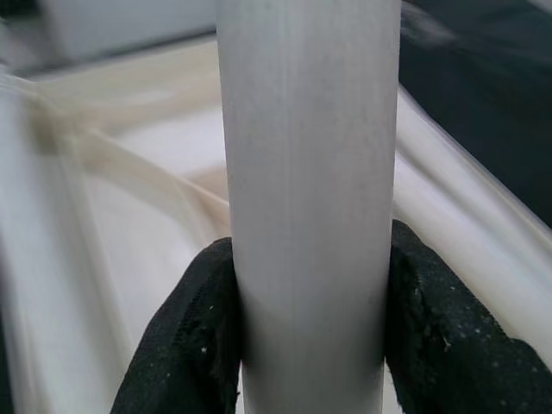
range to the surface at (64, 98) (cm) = 29
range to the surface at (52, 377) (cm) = 17
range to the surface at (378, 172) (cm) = 6
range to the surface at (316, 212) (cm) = 6
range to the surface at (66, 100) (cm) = 29
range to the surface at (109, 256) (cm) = 23
